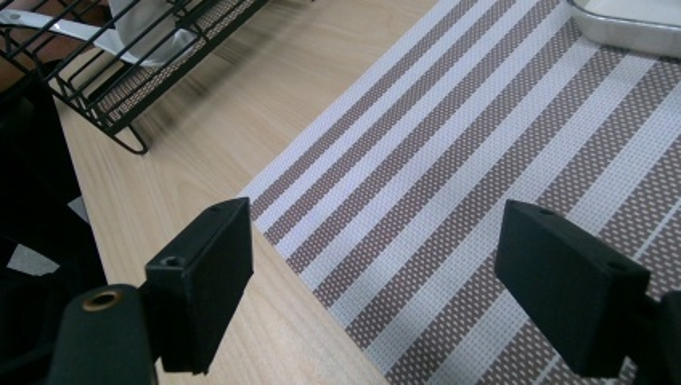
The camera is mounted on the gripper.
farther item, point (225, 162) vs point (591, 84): Point (225, 162).
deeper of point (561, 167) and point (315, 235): Point (315, 235).
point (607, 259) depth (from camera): 6.6cm.
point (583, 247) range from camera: 7.0cm.
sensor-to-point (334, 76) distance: 23.0cm.
